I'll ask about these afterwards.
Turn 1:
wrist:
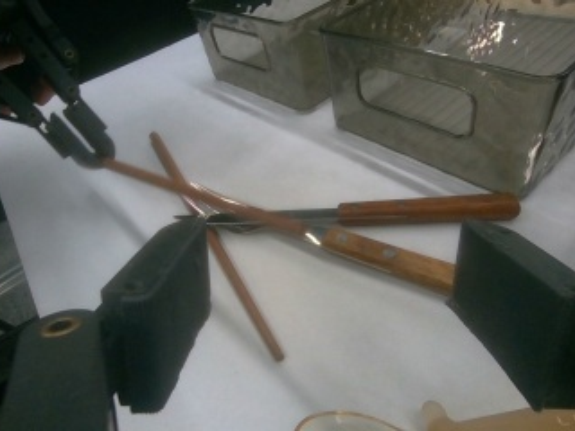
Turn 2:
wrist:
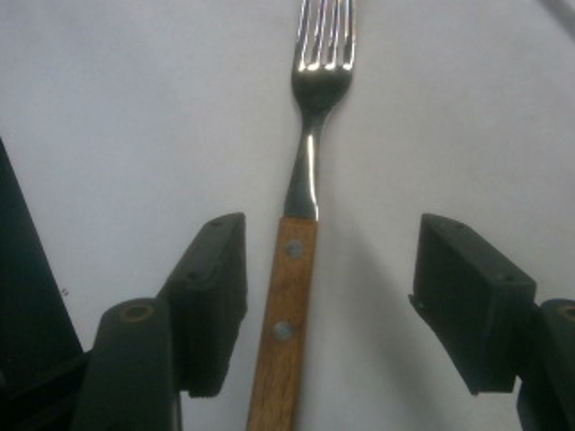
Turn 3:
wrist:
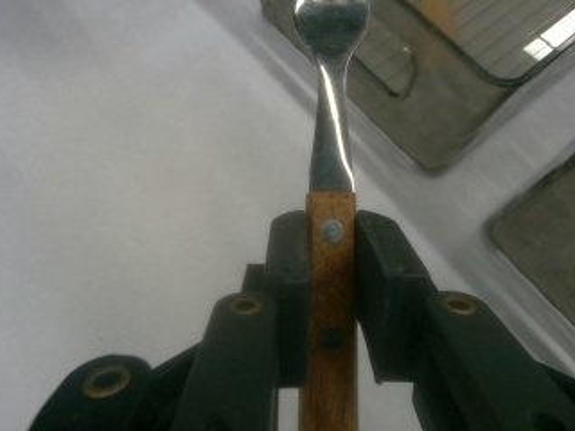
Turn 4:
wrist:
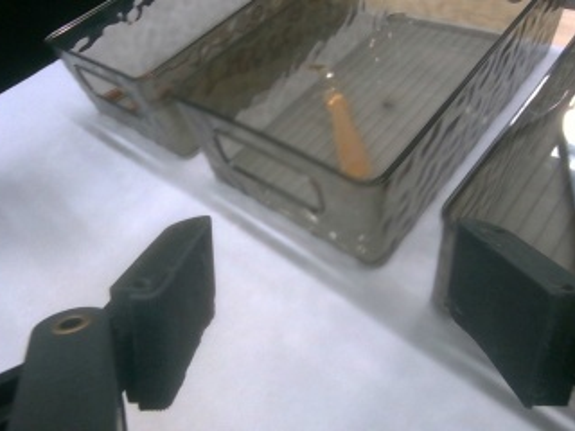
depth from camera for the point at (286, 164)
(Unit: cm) 20.2 cm
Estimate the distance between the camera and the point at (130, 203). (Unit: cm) 30.4 cm
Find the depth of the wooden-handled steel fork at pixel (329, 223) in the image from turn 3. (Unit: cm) 8.6 cm
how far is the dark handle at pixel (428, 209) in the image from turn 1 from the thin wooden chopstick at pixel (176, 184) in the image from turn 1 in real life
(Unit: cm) 18.2 cm
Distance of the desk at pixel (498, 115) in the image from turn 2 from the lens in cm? 14.3 cm
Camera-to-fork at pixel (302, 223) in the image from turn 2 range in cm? 13.8 cm
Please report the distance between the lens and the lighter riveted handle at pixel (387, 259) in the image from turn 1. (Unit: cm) 19.7 cm
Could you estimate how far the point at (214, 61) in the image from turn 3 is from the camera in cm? 22.9 cm
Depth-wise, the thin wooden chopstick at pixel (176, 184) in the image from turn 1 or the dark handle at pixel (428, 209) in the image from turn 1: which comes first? the dark handle
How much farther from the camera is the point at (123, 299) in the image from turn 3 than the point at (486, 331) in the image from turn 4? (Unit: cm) 10.2 cm
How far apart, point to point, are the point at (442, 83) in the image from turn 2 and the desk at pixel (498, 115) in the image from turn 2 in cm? 2.4 cm
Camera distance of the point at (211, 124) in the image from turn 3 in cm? 21.5 cm
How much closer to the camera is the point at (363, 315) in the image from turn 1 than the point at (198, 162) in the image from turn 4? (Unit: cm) 12.6 cm
